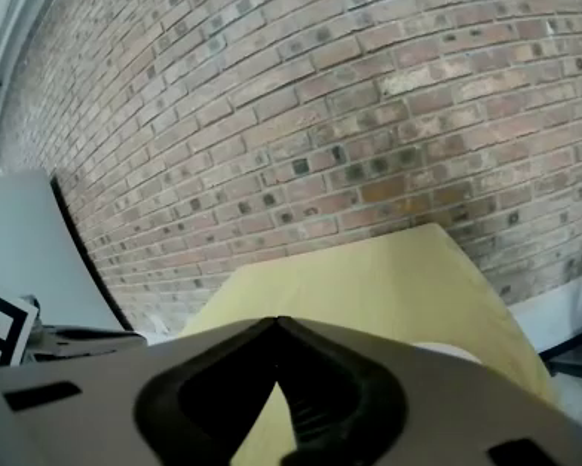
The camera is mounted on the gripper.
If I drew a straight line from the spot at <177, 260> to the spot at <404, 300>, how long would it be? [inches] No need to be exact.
32 in

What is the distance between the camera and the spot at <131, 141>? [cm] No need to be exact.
66 cm

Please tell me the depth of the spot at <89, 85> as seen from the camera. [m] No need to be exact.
0.60 m

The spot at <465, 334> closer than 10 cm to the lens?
No

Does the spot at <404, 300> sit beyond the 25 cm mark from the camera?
Yes

